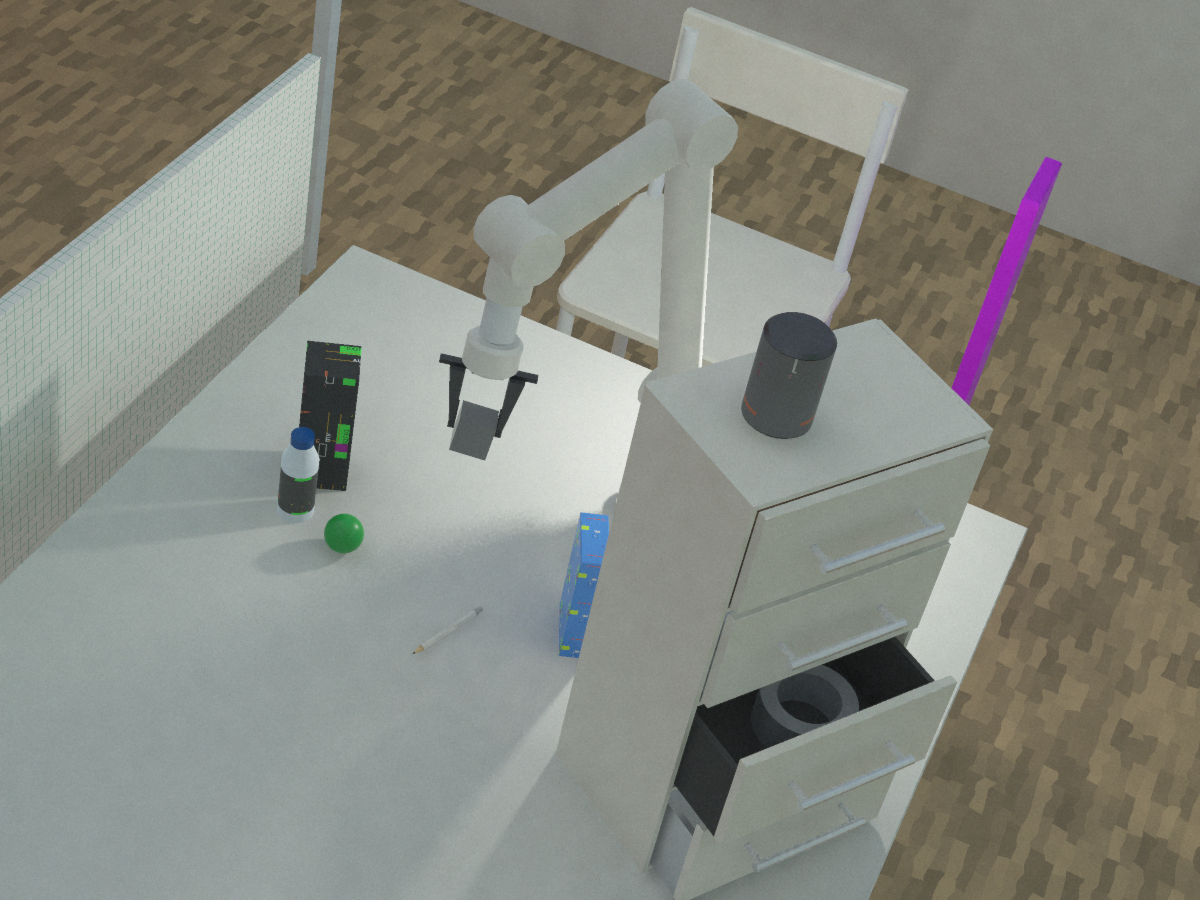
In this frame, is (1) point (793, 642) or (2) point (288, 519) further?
(2) point (288, 519)

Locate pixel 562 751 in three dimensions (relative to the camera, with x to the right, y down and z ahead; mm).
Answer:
(-45, 361, 2401)

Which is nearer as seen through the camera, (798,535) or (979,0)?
(798,535)

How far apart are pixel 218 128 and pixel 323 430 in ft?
1.54

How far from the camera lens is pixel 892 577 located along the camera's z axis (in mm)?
2146

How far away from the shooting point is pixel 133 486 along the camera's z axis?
2.63 metres

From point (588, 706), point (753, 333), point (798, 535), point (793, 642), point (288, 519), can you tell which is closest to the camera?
point (798, 535)

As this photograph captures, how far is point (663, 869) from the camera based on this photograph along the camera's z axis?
2.29 m

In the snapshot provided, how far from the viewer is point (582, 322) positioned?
4.23m

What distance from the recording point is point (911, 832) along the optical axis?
3.35m

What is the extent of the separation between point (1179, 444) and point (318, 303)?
2.10m

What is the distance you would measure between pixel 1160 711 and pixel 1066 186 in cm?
154.3

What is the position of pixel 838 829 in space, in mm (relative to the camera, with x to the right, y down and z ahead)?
(273, 435, 2299)

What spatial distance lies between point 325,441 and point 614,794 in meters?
0.64

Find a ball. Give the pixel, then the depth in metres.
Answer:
(344, 533), 2.570 metres

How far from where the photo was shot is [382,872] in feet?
7.37

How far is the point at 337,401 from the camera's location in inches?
101.82

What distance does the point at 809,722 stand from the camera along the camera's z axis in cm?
231.5
